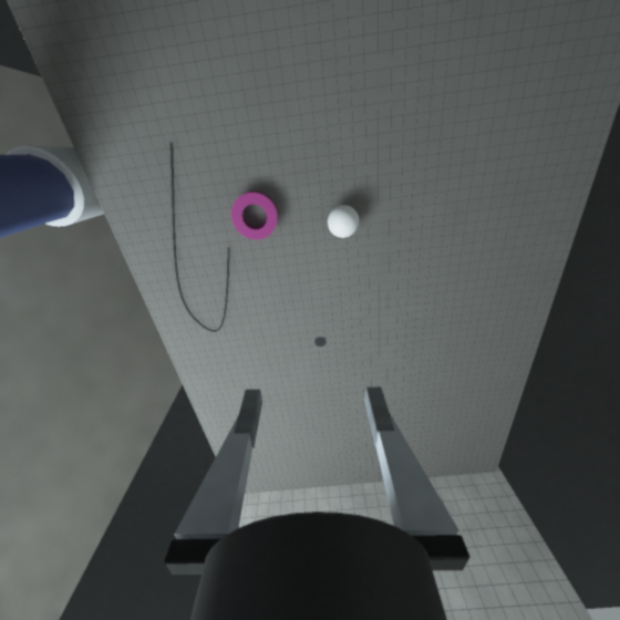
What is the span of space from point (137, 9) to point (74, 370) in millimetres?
684

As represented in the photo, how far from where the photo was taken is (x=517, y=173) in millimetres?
361

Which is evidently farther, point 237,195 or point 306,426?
point 306,426

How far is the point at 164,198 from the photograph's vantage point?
1.209 feet

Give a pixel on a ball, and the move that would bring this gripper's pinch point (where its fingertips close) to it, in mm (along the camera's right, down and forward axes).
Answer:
[343, 220], offset (40, -152, 207)

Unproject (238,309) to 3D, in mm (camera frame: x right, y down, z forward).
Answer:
(-113, -1, 450)

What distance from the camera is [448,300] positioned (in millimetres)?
449

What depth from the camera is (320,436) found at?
604 millimetres

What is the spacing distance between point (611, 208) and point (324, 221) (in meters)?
1.24

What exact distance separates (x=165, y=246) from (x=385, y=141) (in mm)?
321

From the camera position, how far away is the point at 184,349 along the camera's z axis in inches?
19.13

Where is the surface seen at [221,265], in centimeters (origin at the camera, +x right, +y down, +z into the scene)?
(-12.8, -6.5, 41.4)

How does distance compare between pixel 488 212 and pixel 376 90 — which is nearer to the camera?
pixel 376 90

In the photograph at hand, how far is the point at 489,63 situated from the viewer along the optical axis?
12.12 inches

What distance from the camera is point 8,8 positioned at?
731mm

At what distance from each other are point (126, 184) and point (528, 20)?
0.48 m

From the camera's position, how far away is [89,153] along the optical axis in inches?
13.47

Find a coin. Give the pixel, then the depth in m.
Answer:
(320, 341), 0.481 m
